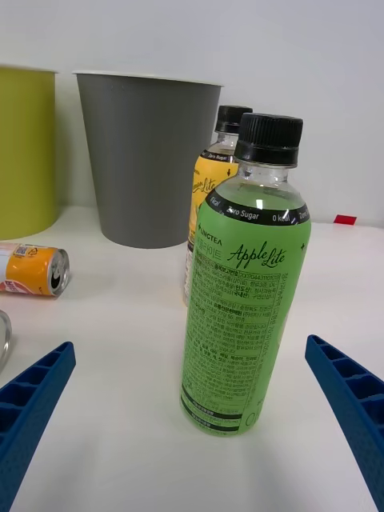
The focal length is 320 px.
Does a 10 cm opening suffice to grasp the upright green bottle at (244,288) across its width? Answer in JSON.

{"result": true}

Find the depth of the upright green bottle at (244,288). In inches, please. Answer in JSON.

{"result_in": 6.3}

